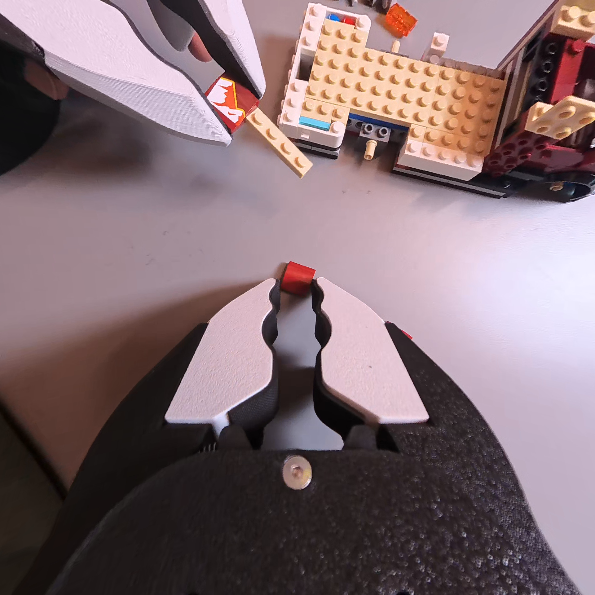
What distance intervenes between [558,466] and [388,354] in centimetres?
16.1

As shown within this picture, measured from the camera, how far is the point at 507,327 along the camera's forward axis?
147mm

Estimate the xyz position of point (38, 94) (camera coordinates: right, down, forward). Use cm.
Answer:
(-14.3, -11.2, 13.8)

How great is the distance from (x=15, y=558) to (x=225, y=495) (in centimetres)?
15.2

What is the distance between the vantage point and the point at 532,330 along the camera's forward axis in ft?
0.483

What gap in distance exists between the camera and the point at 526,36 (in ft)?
0.390

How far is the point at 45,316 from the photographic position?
149mm

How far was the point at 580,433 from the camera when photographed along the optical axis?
147 millimetres

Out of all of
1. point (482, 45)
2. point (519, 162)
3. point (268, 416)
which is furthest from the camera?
point (482, 45)

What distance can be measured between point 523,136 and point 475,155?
0.070 feet

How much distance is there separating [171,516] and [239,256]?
123 mm

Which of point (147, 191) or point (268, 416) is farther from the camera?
point (147, 191)

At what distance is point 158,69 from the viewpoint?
0.273 ft

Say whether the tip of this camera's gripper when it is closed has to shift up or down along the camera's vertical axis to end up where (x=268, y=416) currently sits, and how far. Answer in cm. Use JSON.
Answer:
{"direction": "down", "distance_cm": 4.5}

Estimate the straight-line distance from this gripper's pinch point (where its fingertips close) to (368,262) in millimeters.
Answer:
44

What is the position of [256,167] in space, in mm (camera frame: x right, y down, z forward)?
(-24, -77, 149)

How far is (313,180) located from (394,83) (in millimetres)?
61

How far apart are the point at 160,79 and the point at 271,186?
72 millimetres

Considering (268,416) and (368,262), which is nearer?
(268,416)

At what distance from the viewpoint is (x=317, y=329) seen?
10.7 centimetres

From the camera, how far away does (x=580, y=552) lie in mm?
146

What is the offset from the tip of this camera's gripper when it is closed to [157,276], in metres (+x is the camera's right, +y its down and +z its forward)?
(-0.083, -0.004, 0.005)

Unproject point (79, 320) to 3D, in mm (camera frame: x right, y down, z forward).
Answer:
(-130, 14, 149)

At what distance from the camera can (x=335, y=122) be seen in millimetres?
127

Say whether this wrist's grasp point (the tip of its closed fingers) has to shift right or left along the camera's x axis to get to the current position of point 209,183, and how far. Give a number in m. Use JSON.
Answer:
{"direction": "left", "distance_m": 0.052}

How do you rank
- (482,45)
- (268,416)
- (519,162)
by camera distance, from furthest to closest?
(482,45)
(519,162)
(268,416)

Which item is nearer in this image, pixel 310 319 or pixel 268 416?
pixel 268 416
